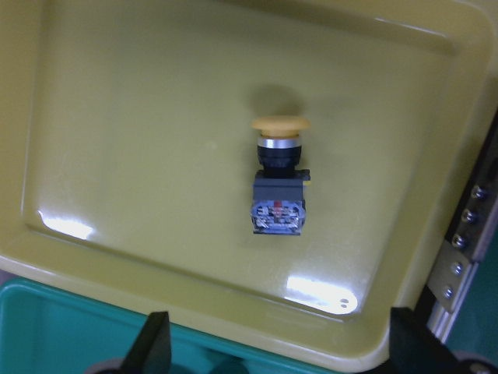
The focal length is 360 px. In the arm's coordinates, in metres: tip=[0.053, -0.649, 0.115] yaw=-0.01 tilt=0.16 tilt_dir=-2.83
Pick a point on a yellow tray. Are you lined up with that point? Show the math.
Yellow tray: pixel (130, 100)
Going straight down, the gripper lands at: (290, 238)
Error right in the image ≈ -0.116 m
Error up in the image ≈ 0.105 m
Image right, in the arm's axes = (cos(yaw), sin(yaw)) = (cos(-0.01), sin(-0.01)) = (1.000, -0.010)
Image up, in the arm's axes = (-sin(yaw), cos(yaw)) = (0.010, 1.000)
Move = error right × image right + error up × image up = -0.116 × (1.000, -0.010) + 0.105 × (0.010, 1.000) = (-0.115, 0.106) m
Target = tip + move = (0.053, -0.649) + (-0.115, 0.106) = (-0.062, -0.543) m
Distance to move = √((-0.115)² + 0.106²) = 0.156 m
Lined up (within 0.02 m)? 0.156 ≥ 0.02, so no
